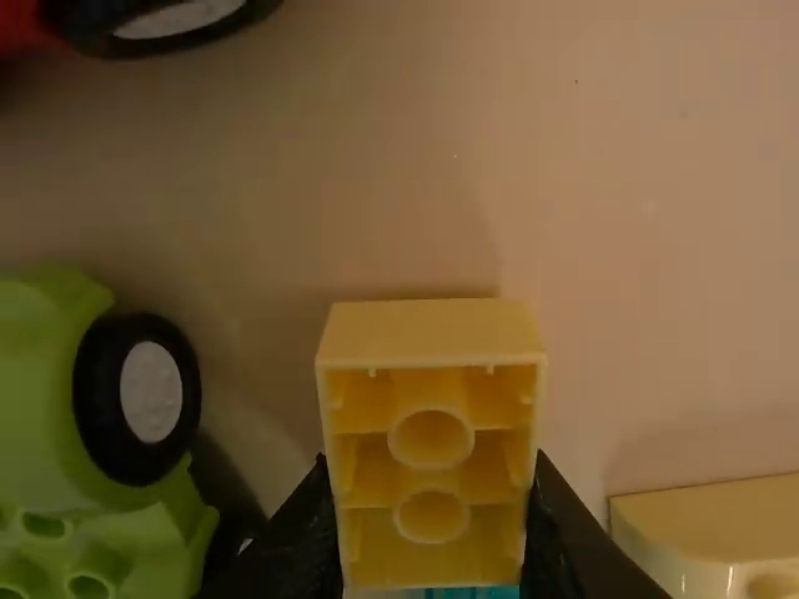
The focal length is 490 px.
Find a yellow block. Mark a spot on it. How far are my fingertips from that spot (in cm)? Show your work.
Where the fingertips would meet: at (412, 481), depth ≈ 9.5 cm
Yellow block: at (431, 330), depth ≈ 7.7 cm
Ahead = object depth − fingertip depth = 7.7 − 9.5 = -1.8 cm
Right of the fingertips ≈ 0.3 cm
Down from the fingertips ≈ -3.0 cm
Total distance = √(ahead² + right² + down²) = √((-1.8)² + 0.3² + (-3.0)²) = 3.5 cm
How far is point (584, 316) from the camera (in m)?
0.093
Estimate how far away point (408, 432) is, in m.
0.080
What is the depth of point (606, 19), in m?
0.072
